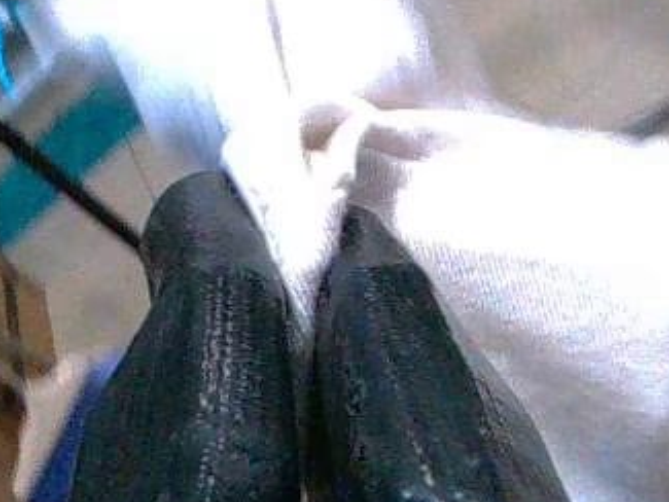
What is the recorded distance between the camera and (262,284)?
0.071m

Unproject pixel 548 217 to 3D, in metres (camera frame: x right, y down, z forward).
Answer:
(0.025, -0.004, 0.105)

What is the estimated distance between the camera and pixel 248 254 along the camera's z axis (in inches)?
2.91

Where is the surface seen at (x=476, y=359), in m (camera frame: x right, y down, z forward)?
(0.011, 0.009, 0.072)

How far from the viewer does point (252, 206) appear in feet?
0.264

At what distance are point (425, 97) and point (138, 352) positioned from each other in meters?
0.062

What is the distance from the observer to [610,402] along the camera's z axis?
102 mm

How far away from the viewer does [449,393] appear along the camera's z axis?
65mm

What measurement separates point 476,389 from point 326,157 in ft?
0.104

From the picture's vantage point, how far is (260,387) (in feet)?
0.208

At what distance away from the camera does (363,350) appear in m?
0.068

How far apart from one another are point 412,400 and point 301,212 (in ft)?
0.077

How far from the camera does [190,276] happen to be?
0.232 ft

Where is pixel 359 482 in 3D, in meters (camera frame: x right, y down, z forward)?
(0.002, 0.017, 0.063)

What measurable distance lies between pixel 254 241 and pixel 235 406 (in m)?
0.019

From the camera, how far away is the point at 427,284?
0.074 meters
